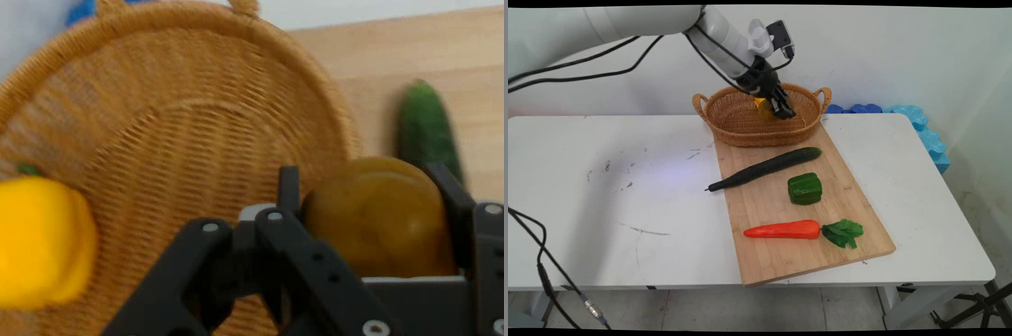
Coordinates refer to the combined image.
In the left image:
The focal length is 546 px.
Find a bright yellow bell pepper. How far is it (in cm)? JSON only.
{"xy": [34, 243], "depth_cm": 31.3}
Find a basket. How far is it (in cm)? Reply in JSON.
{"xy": [166, 103], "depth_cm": 39.5}
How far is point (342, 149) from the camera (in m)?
0.29
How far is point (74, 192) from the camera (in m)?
0.35
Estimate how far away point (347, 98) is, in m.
0.37
